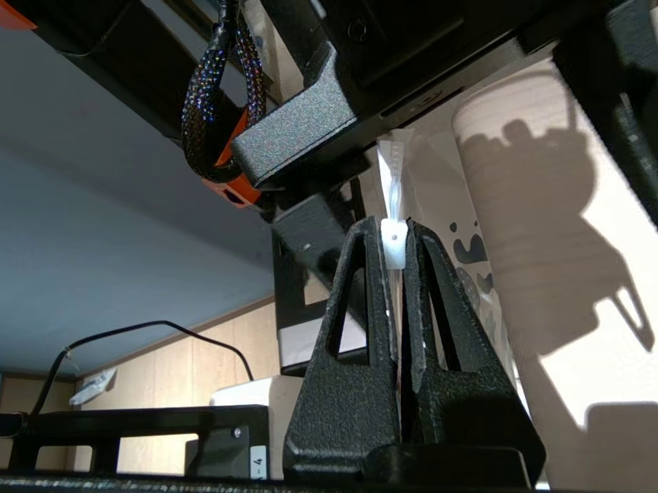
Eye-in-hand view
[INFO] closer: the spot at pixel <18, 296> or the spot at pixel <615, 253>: the spot at pixel <615, 253>
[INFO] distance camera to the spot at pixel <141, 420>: 28.3 centimeters
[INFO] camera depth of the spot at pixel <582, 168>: 33.5 centimeters
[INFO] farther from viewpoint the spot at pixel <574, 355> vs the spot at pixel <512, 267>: the spot at pixel <512, 267>
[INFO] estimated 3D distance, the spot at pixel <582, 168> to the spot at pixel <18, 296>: 147.8 centimeters
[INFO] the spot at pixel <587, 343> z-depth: 28.8 centimeters
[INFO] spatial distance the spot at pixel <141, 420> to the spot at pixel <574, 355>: 28.8 centimeters
